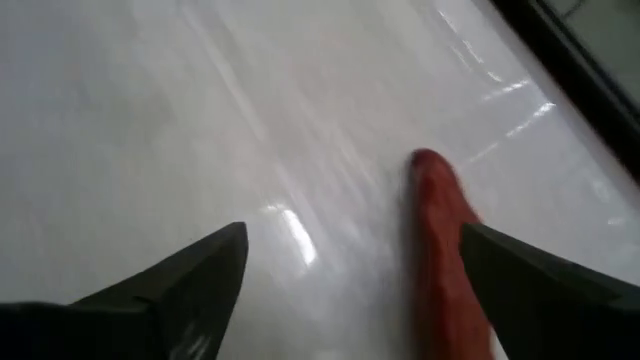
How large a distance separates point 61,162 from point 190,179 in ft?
0.197

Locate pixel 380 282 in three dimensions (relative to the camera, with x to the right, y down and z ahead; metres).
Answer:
(0.029, 0.050, 0.162)

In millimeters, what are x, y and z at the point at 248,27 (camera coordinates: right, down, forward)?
(-46, -97, 199)

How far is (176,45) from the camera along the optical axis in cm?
18.6

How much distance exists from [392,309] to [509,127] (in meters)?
0.143

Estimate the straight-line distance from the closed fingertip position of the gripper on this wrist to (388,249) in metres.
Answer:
0.066

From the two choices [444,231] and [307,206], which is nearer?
[444,231]

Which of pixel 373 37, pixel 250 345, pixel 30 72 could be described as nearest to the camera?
pixel 250 345

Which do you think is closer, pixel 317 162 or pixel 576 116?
pixel 317 162

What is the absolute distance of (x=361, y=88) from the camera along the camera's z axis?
0.656 feet

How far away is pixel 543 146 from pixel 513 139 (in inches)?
0.88

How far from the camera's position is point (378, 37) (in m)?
0.216

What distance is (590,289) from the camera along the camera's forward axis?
6.2 centimetres

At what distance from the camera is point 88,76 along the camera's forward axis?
0.170 m

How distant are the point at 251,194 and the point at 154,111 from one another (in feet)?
0.225

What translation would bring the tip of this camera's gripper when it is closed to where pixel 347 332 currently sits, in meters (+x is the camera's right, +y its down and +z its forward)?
(0.001, 0.052, 0.042)

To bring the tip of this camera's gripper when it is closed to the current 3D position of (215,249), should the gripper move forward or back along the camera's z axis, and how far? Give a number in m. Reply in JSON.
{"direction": "back", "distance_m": 0.026}

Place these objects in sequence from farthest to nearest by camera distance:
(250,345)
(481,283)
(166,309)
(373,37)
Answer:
(373,37)
(250,345)
(481,283)
(166,309)

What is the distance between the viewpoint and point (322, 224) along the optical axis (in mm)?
167

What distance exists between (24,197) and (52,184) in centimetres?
1.2

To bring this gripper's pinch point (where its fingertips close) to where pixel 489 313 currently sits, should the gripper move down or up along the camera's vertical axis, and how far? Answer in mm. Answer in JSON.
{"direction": "down", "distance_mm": 18}

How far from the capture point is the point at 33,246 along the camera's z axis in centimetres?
13.9

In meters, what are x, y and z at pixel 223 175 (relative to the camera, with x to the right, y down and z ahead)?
(-0.051, -0.004, 0.166)

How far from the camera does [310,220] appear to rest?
0.166m

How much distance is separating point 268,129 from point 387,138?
0.070m

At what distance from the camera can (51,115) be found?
15.9cm
